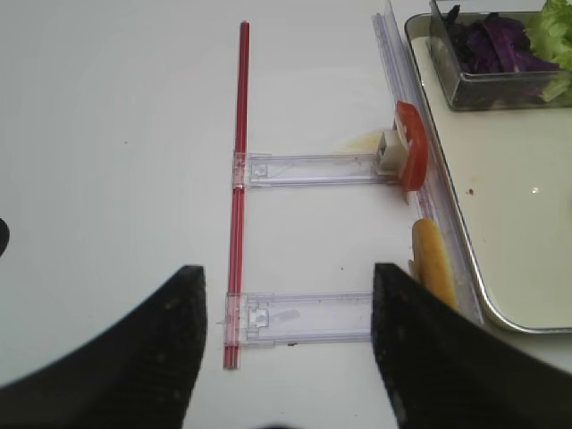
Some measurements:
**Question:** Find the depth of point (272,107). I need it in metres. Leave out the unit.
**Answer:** 0.459

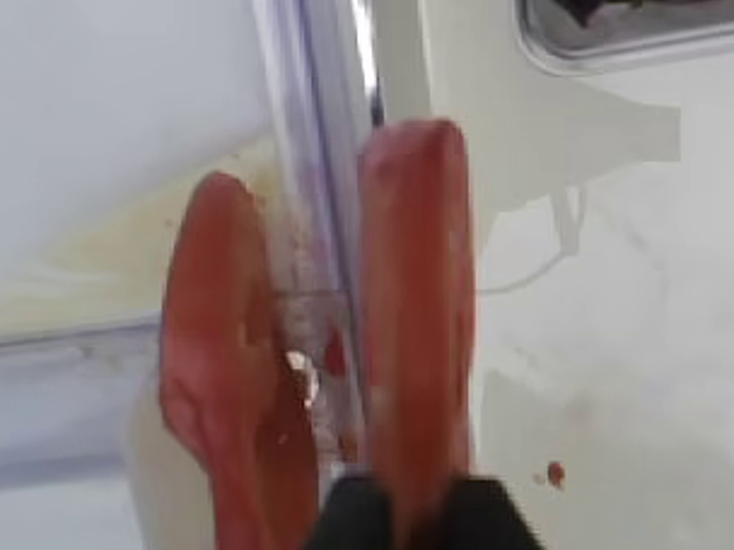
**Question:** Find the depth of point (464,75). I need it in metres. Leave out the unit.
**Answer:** 0.239

